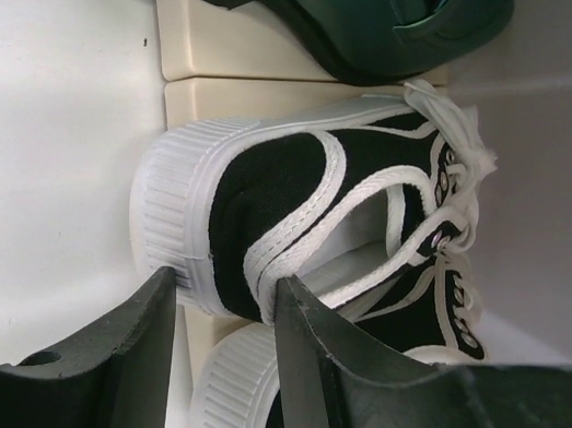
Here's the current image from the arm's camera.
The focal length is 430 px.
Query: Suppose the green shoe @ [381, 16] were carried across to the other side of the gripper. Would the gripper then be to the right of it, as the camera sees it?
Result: yes
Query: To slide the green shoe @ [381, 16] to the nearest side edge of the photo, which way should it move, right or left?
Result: right
